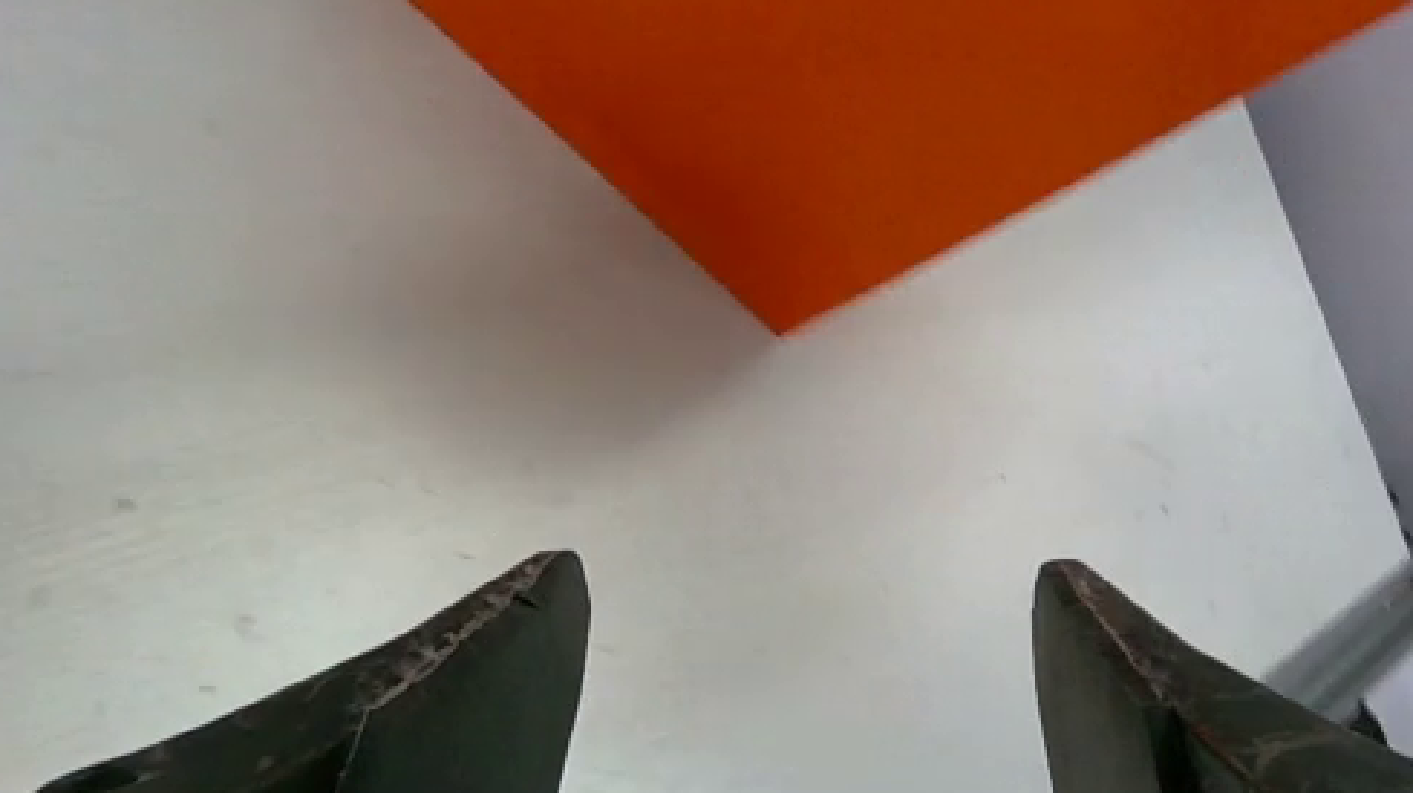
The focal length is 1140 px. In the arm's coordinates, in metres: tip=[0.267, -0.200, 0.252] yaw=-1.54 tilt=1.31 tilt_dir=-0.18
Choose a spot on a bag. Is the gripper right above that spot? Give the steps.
Bag: at (840, 4)
Where the gripper would land: (328, 730)
Gap right in the picture ≈ 0.065 m
Gap up in the picture ≈ 0.188 m
Picture right, in the arm's axes = (cos(yaw), sin(yaw)) = (cos(-1.54), sin(-1.54)) = (0.031, -1.000)
Picture up, in the arm's axes = (-sin(yaw), cos(yaw)) = (1.000, 0.031)
Move = gap right · picture right + gap up · picture up = 0.065 · (0.031, -1.000) + 0.188 · (1.000, 0.031) = (0.190, -0.059) m
Target = tip + move = (0.267, -0.200) + (0.190, -0.059) = (0.457, -0.259) m
Distance to move = √(0.190² + (-0.059)²) = 0.199 m
Lined up (within 0.02 m)? 0.199 ≥ 0.02, so no
